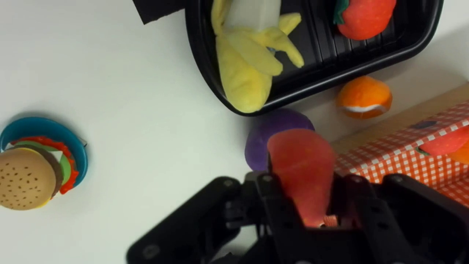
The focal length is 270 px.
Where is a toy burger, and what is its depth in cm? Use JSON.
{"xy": [43, 155], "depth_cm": 28.4}
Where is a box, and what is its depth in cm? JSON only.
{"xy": [376, 151], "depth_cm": 26.4}
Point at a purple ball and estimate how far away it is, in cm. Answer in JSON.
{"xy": [284, 119], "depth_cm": 28.4}
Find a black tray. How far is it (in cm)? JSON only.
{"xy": [341, 59], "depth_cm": 30.6}
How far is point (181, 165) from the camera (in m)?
0.346
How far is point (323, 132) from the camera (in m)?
0.343
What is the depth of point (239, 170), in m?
0.354
